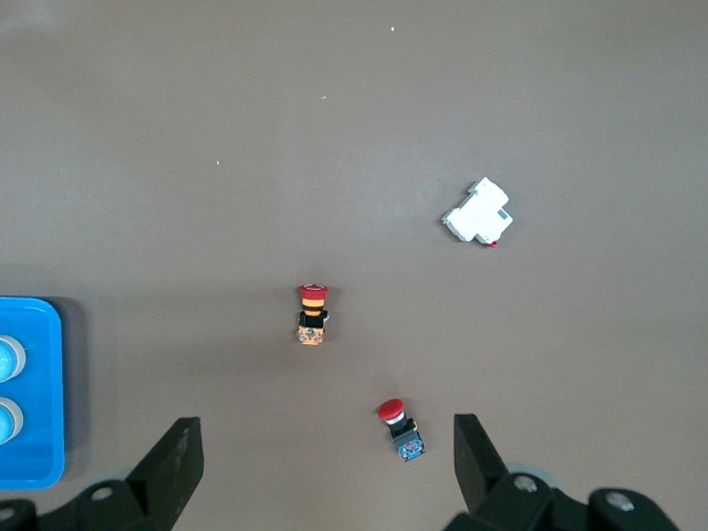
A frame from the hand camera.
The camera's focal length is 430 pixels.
> Estimate depth: the spot at (401, 160). Spell it out.
Fifty-eight centimetres.
> Which of the spot at (178, 461) and the spot at (16, 229) is at the front, depth-wise?
The spot at (178, 461).
> Depth estimate for the bells at (8, 361), please. Spell it out.
Fifty-five centimetres.
> Any idea how far the bells at (8, 361) is from the spot at (178, 461)? Spell it out.
Fifty-eight centimetres.
> depth from camera for the spot at (417, 200)
Spell it out.
Fifty-eight centimetres.
> how far away is the spot at (666, 143) from the camera in this shot
Spell it out.
Fifty-eight centimetres.
> What depth does the camera see the spot at (214, 158) at? Spell it out.
Fifty-seven centimetres.
